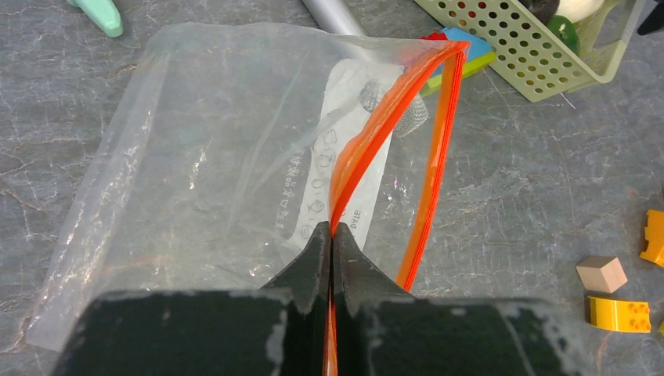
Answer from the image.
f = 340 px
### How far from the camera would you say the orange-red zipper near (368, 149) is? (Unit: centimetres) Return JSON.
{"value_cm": 13}

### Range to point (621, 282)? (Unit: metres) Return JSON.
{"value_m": 0.37}

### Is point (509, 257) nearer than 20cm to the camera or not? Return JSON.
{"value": false}

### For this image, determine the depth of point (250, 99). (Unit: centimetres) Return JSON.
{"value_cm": 32}

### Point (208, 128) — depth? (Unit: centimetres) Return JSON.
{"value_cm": 30}

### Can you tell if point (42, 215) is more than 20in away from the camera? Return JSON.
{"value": false}

